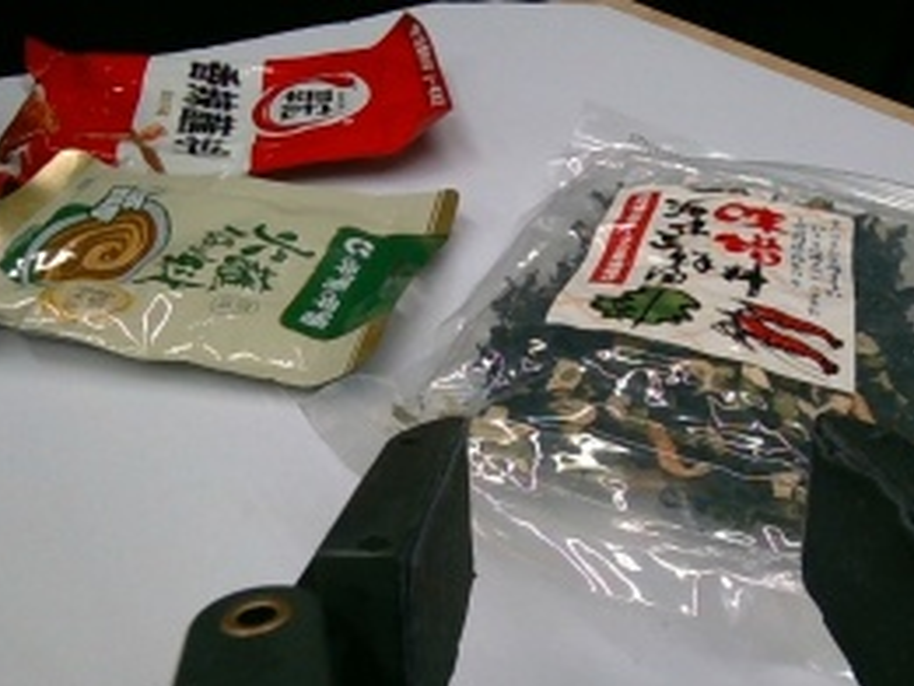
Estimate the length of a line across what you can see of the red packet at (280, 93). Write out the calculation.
True size ≈ 20.4 cm
Opposite edges: (13, 119), (441, 79)
Apparent size = √((441 - 13)² + (119 - 79)²) = 430 px
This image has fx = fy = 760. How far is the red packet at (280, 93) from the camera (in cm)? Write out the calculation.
Depth = focal length × true size / apparent size = 760 × 20.4 / 430 = 36.1 cm
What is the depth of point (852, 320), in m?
0.263
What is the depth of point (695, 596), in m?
0.203
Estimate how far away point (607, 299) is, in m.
0.261
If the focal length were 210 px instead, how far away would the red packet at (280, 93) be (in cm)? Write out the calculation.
Depth = focal length × true size / apparent size = 210 × 20.4 / 430 = 10.0 cm
